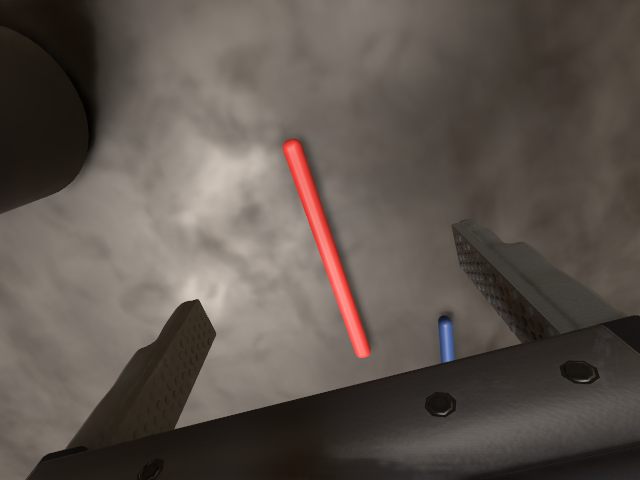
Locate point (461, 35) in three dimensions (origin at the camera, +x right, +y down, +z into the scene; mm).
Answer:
(65, -94, 167)

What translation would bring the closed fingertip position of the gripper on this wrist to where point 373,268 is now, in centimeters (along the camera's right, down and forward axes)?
(2.9, -0.2, 5.6)

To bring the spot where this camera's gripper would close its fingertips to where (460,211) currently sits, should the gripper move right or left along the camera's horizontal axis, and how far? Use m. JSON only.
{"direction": "right", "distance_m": 0.074}

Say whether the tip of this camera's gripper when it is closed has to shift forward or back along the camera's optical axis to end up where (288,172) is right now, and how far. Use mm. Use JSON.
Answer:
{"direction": "forward", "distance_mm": 36}

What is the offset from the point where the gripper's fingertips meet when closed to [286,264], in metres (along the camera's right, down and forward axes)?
(-0.022, -0.004, 0.055)

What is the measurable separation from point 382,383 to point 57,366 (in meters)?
0.262

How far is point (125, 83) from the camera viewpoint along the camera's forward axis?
0.175m

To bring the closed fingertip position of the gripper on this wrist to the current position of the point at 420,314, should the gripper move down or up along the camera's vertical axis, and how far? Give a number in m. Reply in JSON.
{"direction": "down", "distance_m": 0.028}

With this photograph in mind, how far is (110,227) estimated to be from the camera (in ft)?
0.665

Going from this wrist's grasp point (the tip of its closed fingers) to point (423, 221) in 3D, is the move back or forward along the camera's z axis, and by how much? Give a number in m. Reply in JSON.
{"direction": "forward", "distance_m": 0.045}

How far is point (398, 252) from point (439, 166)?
0.052m

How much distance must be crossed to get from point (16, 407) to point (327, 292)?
0.236 meters

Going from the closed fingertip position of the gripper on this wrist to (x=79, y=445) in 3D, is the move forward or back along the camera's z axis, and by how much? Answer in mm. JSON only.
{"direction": "back", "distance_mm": 62}

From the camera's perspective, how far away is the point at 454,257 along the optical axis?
0.208m

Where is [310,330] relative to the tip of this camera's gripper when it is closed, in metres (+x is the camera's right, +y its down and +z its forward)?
(-0.009, 0.039, 0.072)

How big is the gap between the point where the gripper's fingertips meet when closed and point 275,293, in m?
0.071

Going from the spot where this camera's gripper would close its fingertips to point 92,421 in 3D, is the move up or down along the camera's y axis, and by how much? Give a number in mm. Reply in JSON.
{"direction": "down", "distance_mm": 33}

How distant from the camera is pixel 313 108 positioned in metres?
0.179

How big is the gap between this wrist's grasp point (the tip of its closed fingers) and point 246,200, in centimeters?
7.1

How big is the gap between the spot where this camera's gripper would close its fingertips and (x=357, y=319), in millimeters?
70
